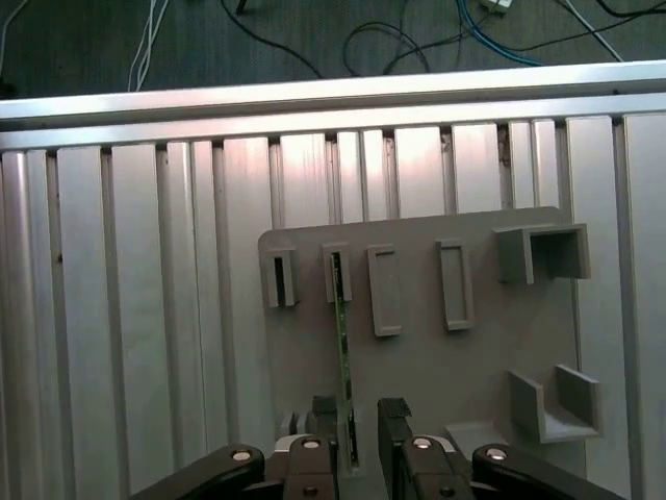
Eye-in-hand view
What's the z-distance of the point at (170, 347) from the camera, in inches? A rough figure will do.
Close to 11 in.
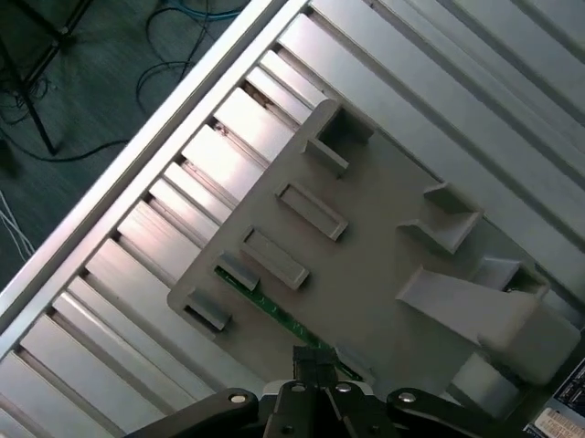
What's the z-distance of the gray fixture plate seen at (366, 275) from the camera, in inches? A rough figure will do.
Close to 11 in.
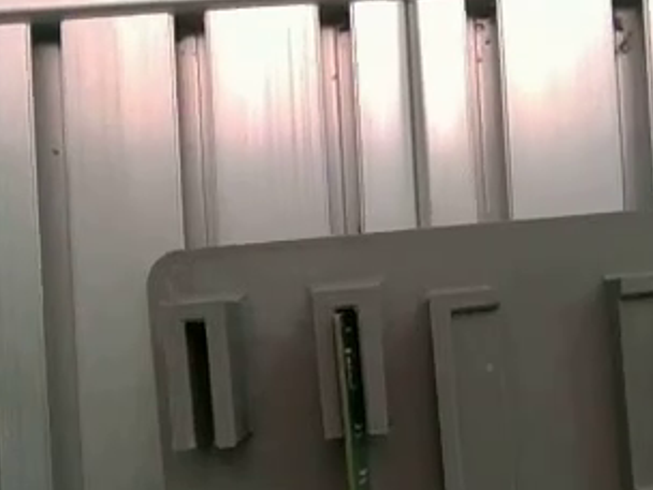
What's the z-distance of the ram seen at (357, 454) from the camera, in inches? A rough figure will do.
Close to 8 in.
